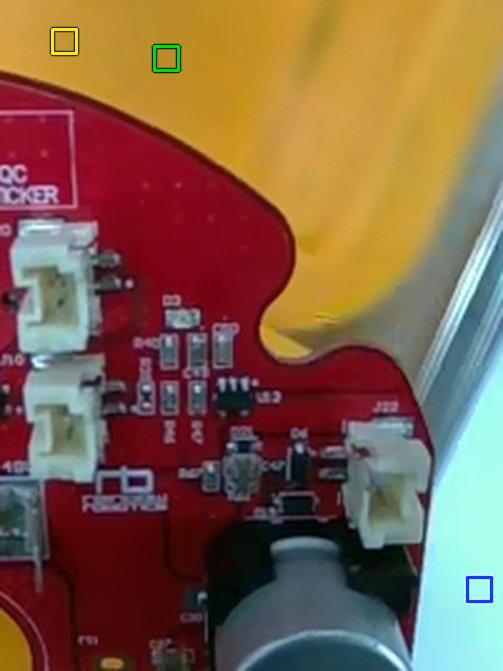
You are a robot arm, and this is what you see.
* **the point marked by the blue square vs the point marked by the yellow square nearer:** point marked by the yellow square
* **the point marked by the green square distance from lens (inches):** 10
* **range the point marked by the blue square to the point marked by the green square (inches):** 7
